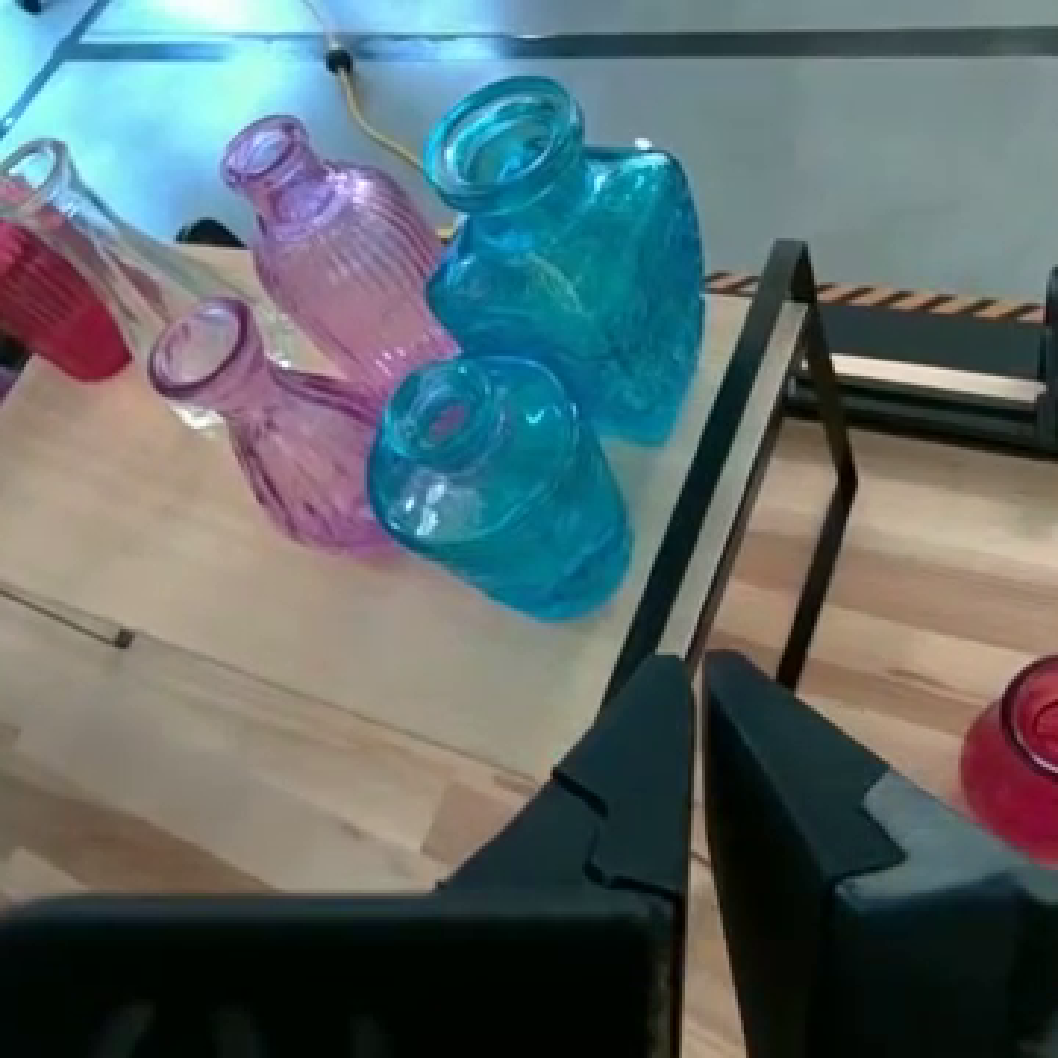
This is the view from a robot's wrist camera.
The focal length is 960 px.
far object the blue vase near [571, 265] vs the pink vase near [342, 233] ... pink vase
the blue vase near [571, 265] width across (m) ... 0.069
